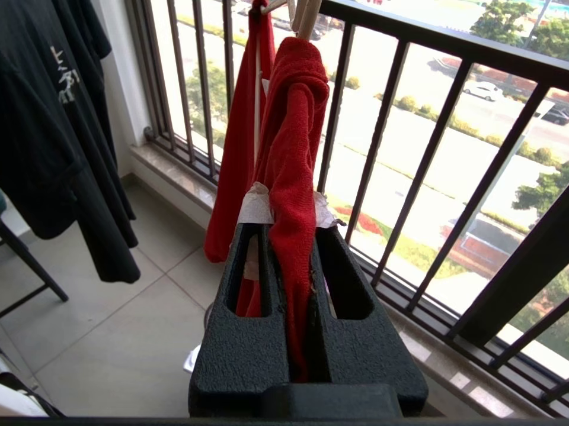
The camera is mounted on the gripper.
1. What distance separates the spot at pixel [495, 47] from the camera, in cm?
The spot at pixel [495, 47] sits about 67.3 centimeters away.
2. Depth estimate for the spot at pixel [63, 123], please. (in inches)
The spot at pixel [63, 123] sits about 27.3 inches away.
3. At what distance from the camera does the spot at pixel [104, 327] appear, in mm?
Estimated at 1460 millimeters.
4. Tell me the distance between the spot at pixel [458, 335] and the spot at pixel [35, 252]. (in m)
Looks like 1.774 meters.
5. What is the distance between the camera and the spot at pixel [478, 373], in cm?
Estimated at 111.7 centimeters.
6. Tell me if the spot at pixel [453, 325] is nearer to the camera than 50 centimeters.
No
